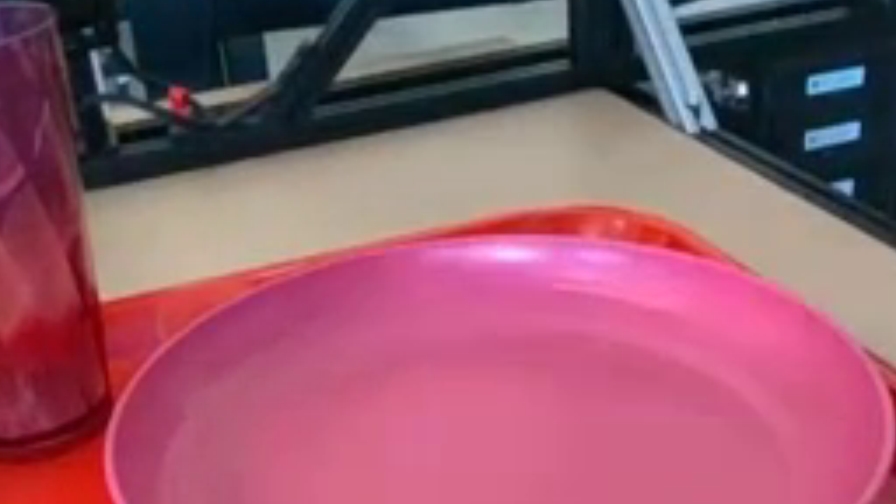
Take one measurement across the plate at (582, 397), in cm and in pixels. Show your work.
Actual span: about 25.1 cm
Edge pixels: (110, 433), (890, 447)
Span in the image = sqrt((890 - 110)^2 + (447 - 433)^2) = 780 px
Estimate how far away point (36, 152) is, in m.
0.400
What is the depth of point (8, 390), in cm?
43.6
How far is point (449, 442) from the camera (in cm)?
41.2
